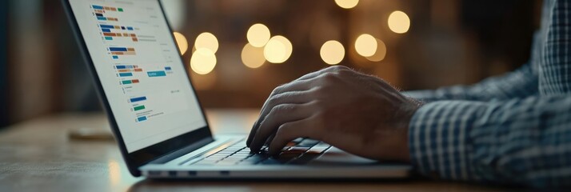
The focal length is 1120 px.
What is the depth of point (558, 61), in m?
1.278
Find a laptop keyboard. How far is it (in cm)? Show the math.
Pixel: (245, 157)
Edges: (185, 163), (330, 146)
Size in pixels = √((330 − 185)² + (163 − 146)²) = 146 px
Physical size ≈ 14.9 cm
Depth = focal length × physical size / size in pixels = 1120 × 14.9 / 146 = 114.3 cm
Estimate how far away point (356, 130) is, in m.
1.040
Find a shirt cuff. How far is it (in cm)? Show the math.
Pixel: (443, 138)
Edges: (433, 175), (453, 101)
Size in pixels = √((453 − 433)² + (175 − 101)²) = 77 px
Physical size ≈ 7.0 cm
Depth = focal length × physical size / size in pixels = 1120 × 7.0 / 77 = 101.8 cm
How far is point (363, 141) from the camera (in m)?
1.036
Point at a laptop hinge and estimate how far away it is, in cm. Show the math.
Pixel: (181, 151)
Edges: (147, 163), (213, 138)
Size in pixels = √((213 − 147)² + (163 − 138)²) = 71 px
Physical size ≈ 7.4 cm
Depth = focal length × physical size / size in pixels = 1120 × 7.4 / 71 = 116.7 cm
